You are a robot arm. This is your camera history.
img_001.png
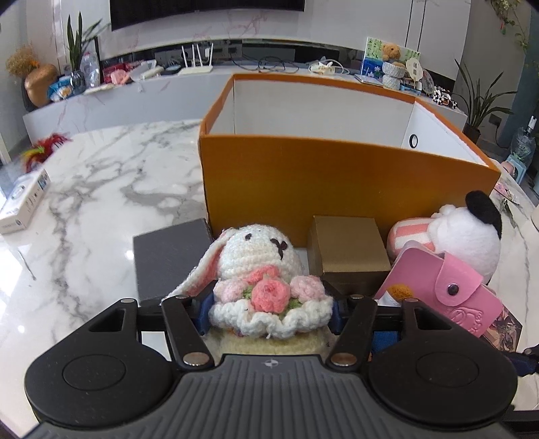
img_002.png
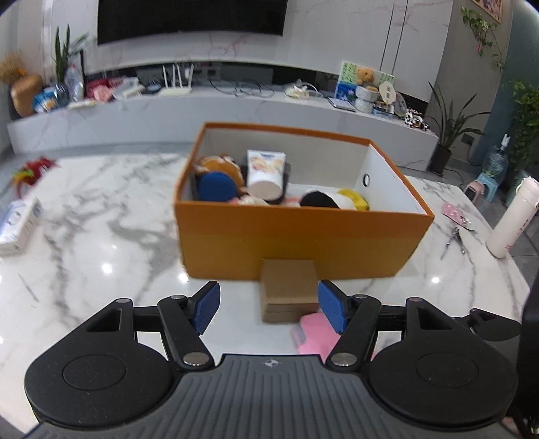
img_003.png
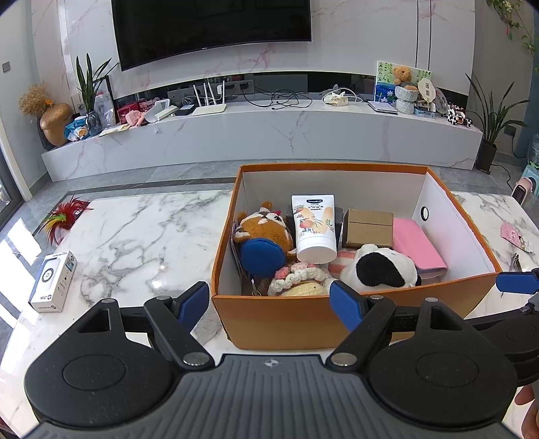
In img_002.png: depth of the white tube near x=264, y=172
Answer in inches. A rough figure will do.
12 inches.

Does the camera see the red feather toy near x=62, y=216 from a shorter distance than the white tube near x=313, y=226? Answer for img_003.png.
No.

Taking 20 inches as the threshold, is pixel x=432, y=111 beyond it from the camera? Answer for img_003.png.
Yes.

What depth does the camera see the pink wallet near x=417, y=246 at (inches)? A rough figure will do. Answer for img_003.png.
12 inches.

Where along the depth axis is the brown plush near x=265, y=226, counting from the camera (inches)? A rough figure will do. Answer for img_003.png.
11 inches.

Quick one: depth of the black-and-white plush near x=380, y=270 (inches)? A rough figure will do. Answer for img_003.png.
9 inches.

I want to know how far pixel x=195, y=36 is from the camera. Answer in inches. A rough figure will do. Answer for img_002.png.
47 inches.

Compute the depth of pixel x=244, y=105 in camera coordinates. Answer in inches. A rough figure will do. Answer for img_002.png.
52 inches.

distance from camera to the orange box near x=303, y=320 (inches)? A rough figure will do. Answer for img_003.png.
8 inches.

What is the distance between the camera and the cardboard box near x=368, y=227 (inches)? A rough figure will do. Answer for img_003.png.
11 inches.

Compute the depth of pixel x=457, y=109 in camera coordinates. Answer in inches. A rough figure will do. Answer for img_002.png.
57 inches.

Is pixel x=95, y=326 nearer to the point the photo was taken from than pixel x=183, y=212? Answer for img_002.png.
Yes.

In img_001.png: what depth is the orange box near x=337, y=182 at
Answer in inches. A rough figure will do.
7 inches.

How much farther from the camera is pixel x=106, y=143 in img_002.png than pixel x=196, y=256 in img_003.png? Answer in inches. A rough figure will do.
39 inches.

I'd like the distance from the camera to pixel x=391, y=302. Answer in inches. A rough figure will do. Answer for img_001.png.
6 inches.

